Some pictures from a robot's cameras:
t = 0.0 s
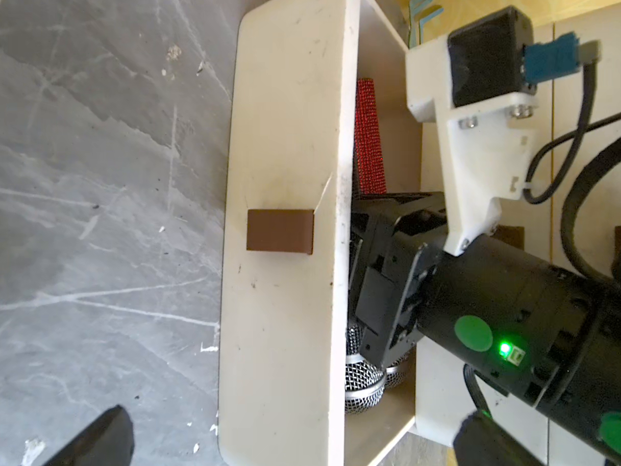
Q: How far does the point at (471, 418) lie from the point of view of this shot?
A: From the lens, the point at (471, 418) is about 0.096m away.
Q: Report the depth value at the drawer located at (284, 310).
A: The depth at the drawer located at (284, 310) is 0.168m.
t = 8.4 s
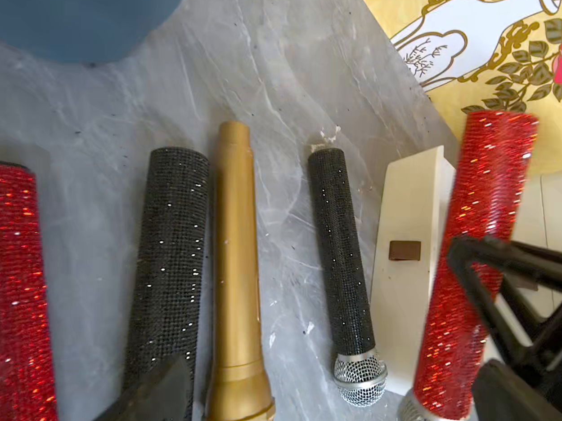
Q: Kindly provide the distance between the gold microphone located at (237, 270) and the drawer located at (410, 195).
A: The vector from the gold microphone located at (237, 270) to the drawer located at (410, 195) has a length of 0.233m.
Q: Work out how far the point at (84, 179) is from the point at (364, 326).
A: Measured in 3D, the distance from the point at (84, 179) to the point at (364, 326) is 0.249m.
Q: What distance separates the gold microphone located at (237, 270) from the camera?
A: Along the camera's viewing axis, the gold microphone located at (237, 270) is 0.232m out.
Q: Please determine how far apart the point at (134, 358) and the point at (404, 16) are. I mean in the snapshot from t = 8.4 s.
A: The real-world distance between the point at (134, 358) and the point at (404, 16) is approximately 0.531m.
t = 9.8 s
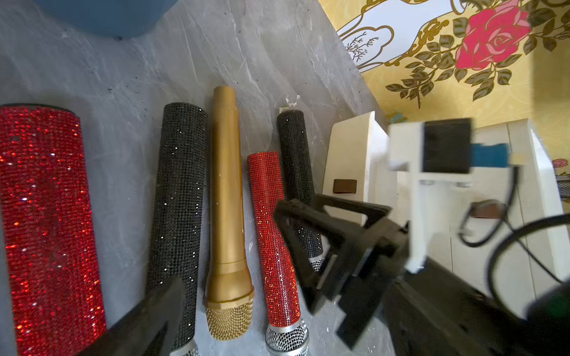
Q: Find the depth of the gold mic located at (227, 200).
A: The gold mic located at (227, 200) is at a depth of 0.215m.
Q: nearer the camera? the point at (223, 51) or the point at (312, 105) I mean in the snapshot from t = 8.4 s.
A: Of the two, the point at (223, 51) and the point at (312, 105), the one nearest the camera is the point at (223, 51).
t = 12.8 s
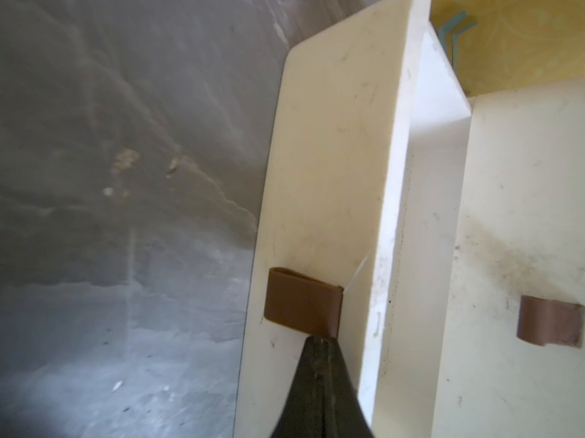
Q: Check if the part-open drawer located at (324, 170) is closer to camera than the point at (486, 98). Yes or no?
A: Yes
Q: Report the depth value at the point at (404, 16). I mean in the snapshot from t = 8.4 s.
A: The distance from the camera to the point at (404, 16) is 0.450m.
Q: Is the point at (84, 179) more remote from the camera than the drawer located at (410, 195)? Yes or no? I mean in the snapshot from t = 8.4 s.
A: No
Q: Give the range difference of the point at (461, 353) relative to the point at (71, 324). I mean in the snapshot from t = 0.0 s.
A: Depth-wise, the point at (461, 353) exceeds the point at (71, 324) by 0.030m.
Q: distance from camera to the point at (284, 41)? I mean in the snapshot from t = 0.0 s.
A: By my estimate, the point at (284, 41) is 0.182m from the camera.
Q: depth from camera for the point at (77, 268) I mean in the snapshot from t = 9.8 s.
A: The range from the camera to the point at (77, 268) is 0.132m.
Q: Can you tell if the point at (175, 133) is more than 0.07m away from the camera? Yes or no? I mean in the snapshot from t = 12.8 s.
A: Yes
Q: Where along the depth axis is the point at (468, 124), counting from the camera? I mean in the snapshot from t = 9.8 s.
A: Measured from the camera, the point at (468, 124) is 0.152m away.
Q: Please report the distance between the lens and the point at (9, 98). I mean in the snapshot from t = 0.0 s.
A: By my estimate, the point at (9, 98) is 0.116m from the camera.
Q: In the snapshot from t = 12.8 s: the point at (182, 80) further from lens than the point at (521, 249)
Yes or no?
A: No
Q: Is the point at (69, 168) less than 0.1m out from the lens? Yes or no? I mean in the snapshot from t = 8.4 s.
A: No
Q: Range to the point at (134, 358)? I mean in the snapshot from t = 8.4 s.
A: From the lens, the point at (134, 358) is about 0.192m away.
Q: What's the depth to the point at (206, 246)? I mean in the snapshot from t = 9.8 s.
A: The point at (206, 246) sits 0.223m from the camera.
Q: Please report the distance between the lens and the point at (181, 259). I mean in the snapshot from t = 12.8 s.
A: By my estimate, the point at (181, 259) is 0.118m from the camera.
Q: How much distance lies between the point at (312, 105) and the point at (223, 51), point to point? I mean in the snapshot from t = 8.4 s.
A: The actual distance between the point at (312, 105) and the point at (223, 51) is close to 0.107m.
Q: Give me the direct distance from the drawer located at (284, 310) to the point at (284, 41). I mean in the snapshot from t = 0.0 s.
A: The direct distance between the drawer located at (284, 310) and the point at (284, 41) works out to 0.131m.
